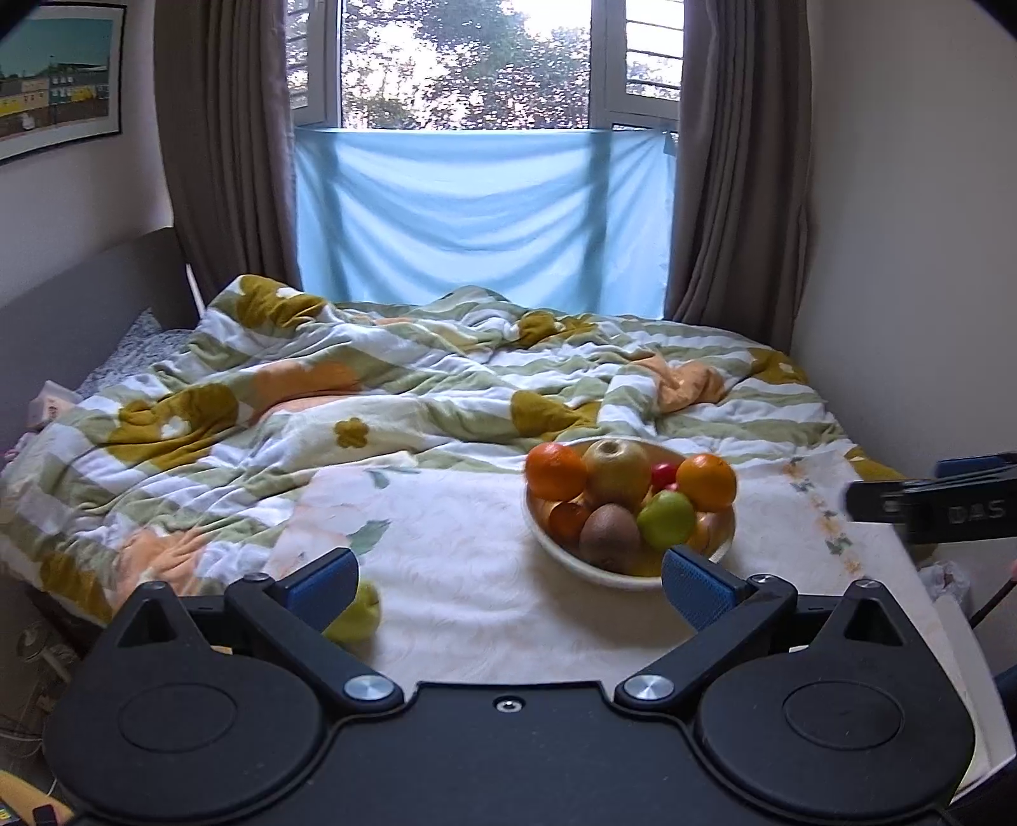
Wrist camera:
Question: What's the grasp width for the kiwi at (609, 540) in mm?
Answer: about 49 mm

Question: What's the range from the camera to the kiwi at (609, 540) in mm?
Answer: about 364 mm

Question: distance camera the blue sheet at (559, 219)
Measure in mm.
Answer: about 1456 mm

